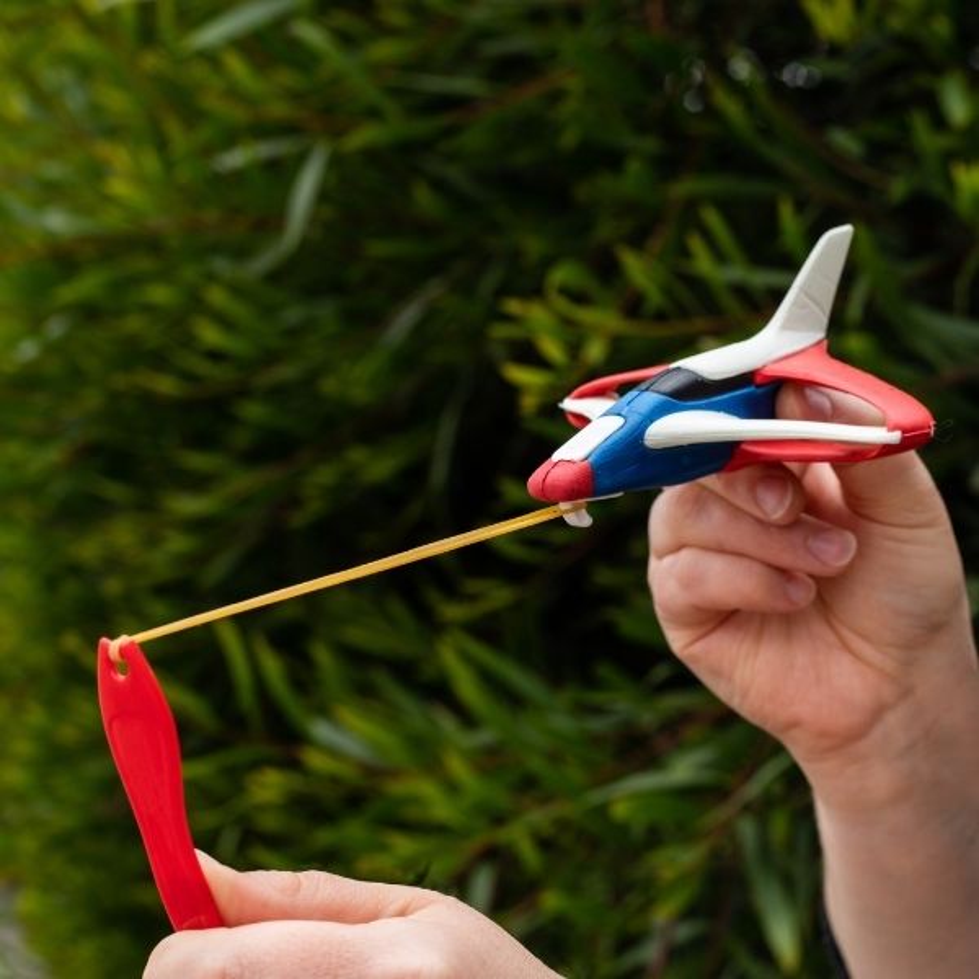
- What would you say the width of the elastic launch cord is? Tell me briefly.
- Best guess: 0.3 centimeters.
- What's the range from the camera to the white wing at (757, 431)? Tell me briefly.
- Roughly 56.5 centimeters from the viewpoint.
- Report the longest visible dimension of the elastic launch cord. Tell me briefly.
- Probably 12.5 centimeters.
